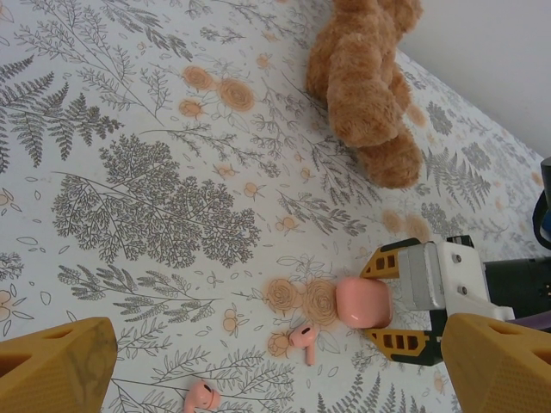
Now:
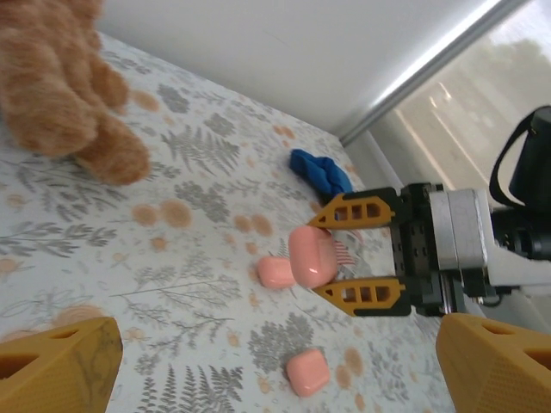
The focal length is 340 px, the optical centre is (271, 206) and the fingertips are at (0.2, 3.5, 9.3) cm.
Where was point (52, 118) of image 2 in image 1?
[372, 112]
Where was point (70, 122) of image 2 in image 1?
[384, 119]
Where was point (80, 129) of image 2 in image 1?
[389, 127]
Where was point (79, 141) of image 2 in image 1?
[382, 138]
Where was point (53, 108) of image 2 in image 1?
[376, 105]
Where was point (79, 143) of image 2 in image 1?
[381, 139]
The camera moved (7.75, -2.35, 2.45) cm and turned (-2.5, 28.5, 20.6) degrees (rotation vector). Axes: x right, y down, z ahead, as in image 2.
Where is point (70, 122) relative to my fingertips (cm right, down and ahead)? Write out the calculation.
In image 1: (384, 119)
Lens distortion: small
With the camera's turn undone = (384, 119) rotated by (2.5, -28.5, -20.6) degrees = (174, 101)
Shift in x = 174 - 70 = 104 px
Pixels from centre = 174 - 271 = -97 px
Depth = (focal length * move right - pixels from centre * move ahead) / shift = (340 * 7.75 - (-97) * 2.45) / 104 = (2635 - (-237.65)) / 104 = 2872.65 / 104 = 27.6 cm
Right of the camera ≈ -16.5 cm
Down from the camera ≈ -6.9 cm
Offset = (right, down, depth) - fingertips = (-16.5, -6.9, 27.6) - (0.2, 3.5, 9.3) = (-16.7, -10.4, 18.3) cm
Between the fingers? no
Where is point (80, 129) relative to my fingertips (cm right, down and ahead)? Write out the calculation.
In image 1: (389, 127)
Lens distortion: small
With the camera's turn undone = (389, 127) rotated by (2.5, -28.5, -20.6) degrees = (181, 107)
Shift in x = 181 - 80 = 101 px
Pixels from centre = 181 - 271 = -90 px
Depth = (focal length * move right - pixels from centre * move ahead) / shift = (340 * 7.75 - (-90) * 2.45) / 101 = (2635 - (-220.5)) / 101 = 2855.5 / 101 = 28.3 cm
Right of the camera ≈ -16.1 cm
Down from the camera ≈ -6.5 cm
Offset = (right, down, depth) - fingertips = (-16.1, -6.5, 28.3) - (0.2, 3.5, 9.3) = (-16.3, -10.0, 19.0) cm
Between the fingers? no
